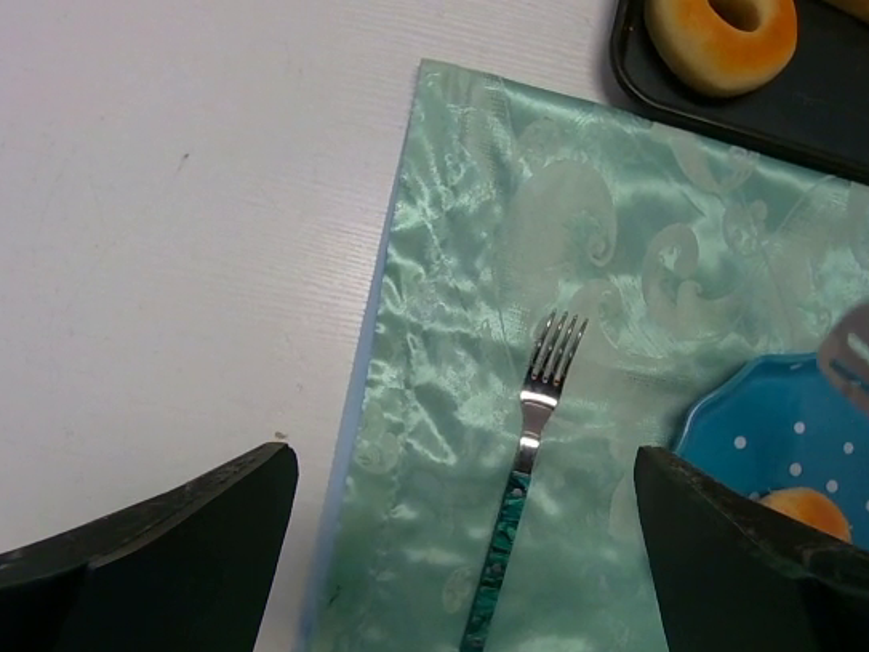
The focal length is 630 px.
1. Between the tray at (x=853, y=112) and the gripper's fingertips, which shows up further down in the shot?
the gripper's fingertips
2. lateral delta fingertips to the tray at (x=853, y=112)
9.8 inches to the right
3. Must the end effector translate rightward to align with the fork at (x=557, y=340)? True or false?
true
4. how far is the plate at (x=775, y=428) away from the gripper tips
12.3 inches
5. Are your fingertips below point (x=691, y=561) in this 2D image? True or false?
false
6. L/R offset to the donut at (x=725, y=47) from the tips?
5.7 inches to the right
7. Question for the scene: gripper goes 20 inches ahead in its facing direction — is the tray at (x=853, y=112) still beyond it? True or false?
false
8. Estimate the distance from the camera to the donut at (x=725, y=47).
14.5 inches
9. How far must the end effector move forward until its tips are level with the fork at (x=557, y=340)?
7.3 inches
